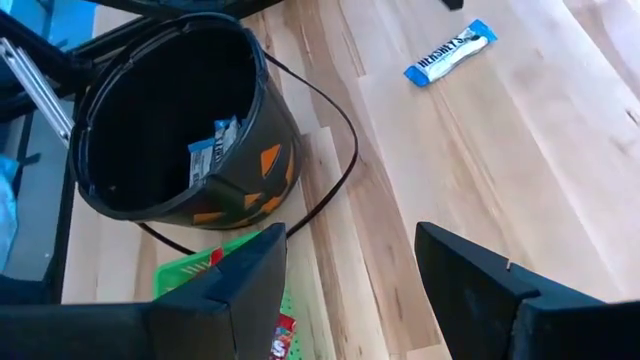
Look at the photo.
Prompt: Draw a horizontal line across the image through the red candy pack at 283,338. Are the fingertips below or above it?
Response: above

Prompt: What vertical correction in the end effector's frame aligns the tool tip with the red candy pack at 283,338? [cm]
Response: down: 16.4 centimeters

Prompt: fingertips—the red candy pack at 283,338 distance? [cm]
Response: 20.5 centimeters

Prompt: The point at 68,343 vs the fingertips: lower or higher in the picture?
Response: lower

